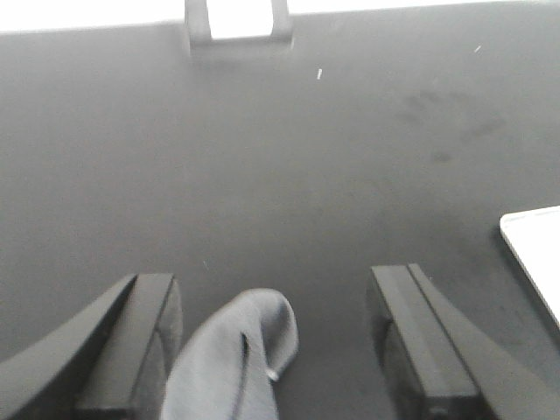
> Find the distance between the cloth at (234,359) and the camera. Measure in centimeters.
30.9 cm, roughly.
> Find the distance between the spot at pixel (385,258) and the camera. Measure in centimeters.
44.3 cm, roughly.
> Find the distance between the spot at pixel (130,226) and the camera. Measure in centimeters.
45.0 cm, roughly.
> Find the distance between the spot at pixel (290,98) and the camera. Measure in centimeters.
59.9 cm, roughly.
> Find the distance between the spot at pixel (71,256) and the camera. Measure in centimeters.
42.5 cm, roughly.
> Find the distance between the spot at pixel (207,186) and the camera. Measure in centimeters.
48.9 cm, roughly.
